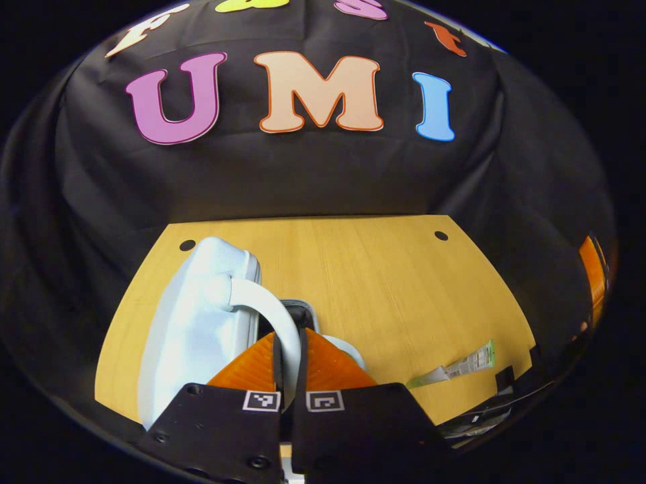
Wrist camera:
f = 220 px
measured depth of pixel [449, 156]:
0.600m
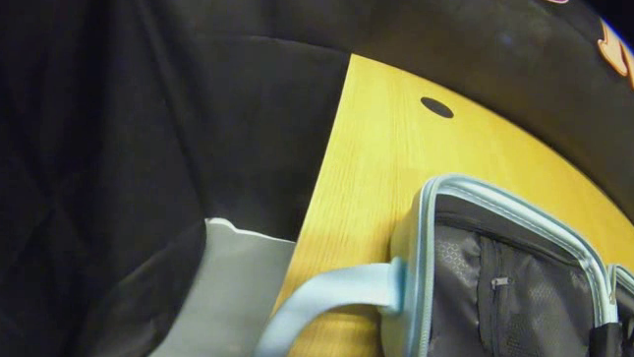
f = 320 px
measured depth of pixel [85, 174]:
0.383m
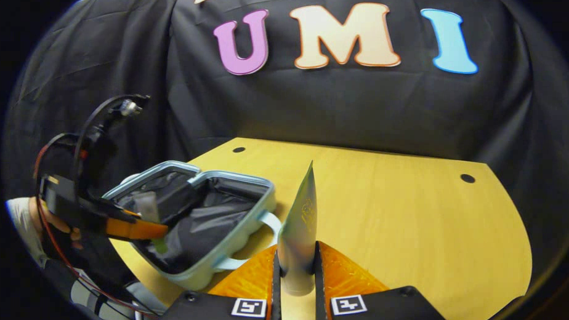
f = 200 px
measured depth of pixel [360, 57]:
0.551m
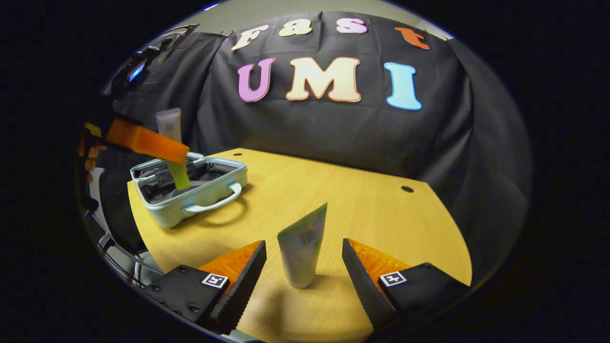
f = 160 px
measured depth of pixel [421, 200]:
0.442m
